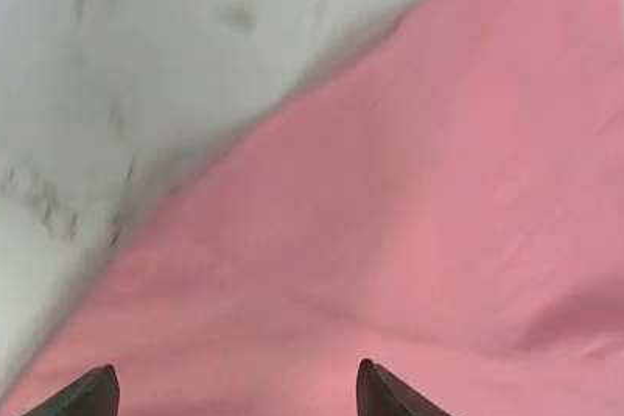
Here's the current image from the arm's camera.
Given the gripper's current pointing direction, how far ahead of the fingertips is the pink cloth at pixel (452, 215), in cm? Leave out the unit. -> 9.2
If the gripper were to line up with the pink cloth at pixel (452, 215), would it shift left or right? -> right
